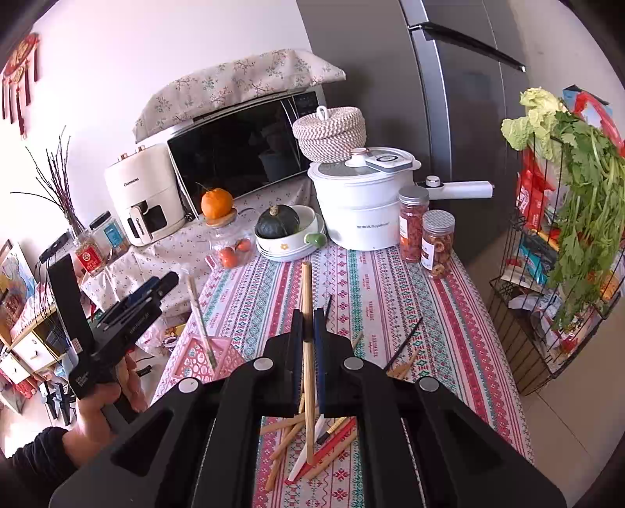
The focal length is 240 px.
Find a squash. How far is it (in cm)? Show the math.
Location: (278, 221)
Endpoints: (256, 225), (298, 217)
Size in the image = √((298 − 256)² + (225 − 217)²) = 43 px
Actual size ≈ 10.1 cm
Depth = focal length × actual size ÷ size in the image = 240 × 10.1 ÷ 43 = 56.4 cm
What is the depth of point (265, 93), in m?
0.526
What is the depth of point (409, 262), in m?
0.466
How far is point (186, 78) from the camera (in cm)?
42.7
